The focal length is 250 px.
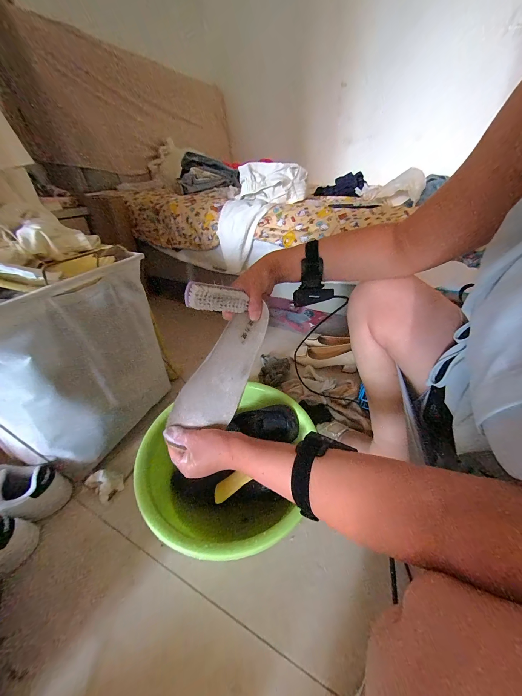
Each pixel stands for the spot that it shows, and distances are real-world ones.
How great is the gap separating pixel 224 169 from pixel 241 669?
5.885ft

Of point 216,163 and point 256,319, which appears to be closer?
point 256,319

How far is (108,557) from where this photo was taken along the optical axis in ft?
1.58

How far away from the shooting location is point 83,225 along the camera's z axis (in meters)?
1.24

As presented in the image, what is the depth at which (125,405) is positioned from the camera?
615mm

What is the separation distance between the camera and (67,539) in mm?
504

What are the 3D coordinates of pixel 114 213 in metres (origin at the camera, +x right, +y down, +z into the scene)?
(-0.721, -0.664, 1.212)

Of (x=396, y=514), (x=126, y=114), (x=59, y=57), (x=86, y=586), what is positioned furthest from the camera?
(x=126, y=114)

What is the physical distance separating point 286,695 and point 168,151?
2492mm

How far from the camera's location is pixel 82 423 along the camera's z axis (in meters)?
0.53

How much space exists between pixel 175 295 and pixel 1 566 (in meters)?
1.04

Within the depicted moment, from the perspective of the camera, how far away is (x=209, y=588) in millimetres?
447

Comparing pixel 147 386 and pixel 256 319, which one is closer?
pixel 256 319

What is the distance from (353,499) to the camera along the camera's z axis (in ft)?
0.75

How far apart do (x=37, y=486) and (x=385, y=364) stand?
72.0 centimetres

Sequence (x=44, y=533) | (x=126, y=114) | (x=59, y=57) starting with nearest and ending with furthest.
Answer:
(x=44, y=533) < (x=59, y=57) < (x=126, y=114)

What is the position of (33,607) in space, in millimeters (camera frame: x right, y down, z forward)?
(-391, 445, 422)

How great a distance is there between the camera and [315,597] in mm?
428

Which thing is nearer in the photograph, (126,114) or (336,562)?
(336,562)

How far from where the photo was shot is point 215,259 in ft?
3.90

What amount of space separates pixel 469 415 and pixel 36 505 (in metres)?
0.77

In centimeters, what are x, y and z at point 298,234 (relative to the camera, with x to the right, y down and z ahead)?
(13.0, -39.4, 85.5)

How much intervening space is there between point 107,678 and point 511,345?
26.18 inches
